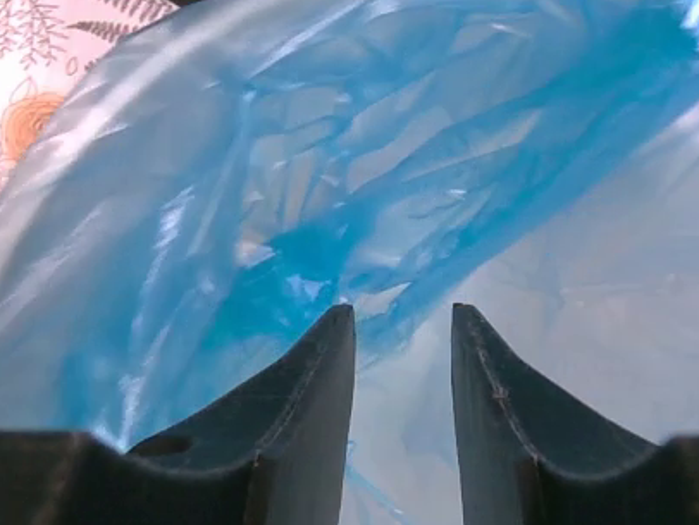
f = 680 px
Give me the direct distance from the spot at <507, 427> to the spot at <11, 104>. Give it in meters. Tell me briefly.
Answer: Roughly 0.336 m.
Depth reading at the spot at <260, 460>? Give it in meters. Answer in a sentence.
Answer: The spot at <260, 460> sits about 0.068 m away.
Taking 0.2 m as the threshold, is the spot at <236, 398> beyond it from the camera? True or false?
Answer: False
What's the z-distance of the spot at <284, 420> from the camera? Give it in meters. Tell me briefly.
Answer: Roughly 0.086 m.
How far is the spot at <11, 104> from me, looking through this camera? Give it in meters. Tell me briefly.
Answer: 0.344 m, roughly.
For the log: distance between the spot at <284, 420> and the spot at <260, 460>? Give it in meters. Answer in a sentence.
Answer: It's about 0.017 m.
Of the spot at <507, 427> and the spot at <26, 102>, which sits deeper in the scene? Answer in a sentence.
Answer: The spot at <26, 102> is the more distant one.
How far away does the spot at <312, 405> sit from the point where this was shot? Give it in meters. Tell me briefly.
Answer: Maybe 0.094 m.
